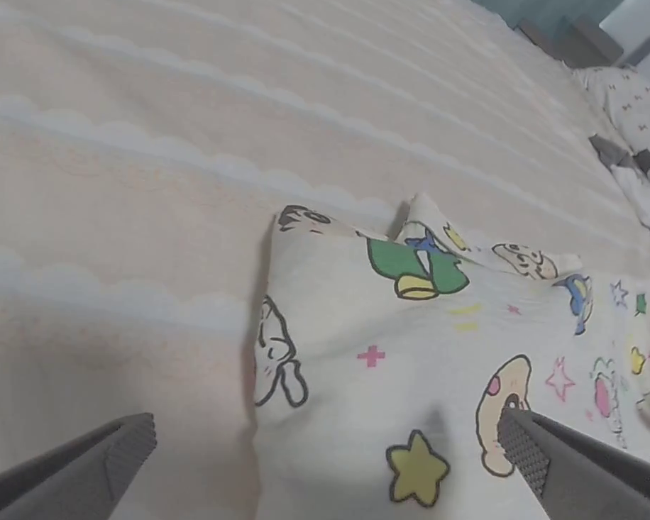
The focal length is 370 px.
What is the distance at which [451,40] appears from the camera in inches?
20.58

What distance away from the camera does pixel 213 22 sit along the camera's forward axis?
241 millimetres

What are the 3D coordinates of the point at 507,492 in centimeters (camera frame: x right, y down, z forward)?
(6.0, 7.8, 10.3)

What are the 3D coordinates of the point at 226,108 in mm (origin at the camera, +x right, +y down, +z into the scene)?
(-58, -88, 200)

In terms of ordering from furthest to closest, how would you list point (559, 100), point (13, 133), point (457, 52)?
1. point (559, 100)
2. point (457, 52)
3. point (13, 133)

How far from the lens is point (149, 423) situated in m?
0.09

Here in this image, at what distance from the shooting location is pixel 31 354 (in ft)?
0.33

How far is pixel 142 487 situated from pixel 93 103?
17.3 centimetres

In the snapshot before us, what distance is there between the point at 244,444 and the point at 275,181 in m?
0.13

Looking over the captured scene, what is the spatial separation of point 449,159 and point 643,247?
466mm

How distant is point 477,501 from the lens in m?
0.10

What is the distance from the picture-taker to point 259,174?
0.611ft

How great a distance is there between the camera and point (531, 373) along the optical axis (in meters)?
0.14

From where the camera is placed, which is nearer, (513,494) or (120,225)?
(513,494)

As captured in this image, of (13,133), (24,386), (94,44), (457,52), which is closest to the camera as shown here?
(24,386)

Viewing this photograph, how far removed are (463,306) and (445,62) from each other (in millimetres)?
425

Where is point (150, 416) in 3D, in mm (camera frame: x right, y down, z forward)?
(-49, 44, 93)

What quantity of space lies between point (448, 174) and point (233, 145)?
0.17m

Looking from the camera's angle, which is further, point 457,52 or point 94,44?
point 457,52

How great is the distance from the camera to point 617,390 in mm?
196

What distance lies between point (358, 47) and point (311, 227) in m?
0.27

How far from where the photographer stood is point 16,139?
0.13 meters

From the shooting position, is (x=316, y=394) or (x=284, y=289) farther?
(x=284, y=289)
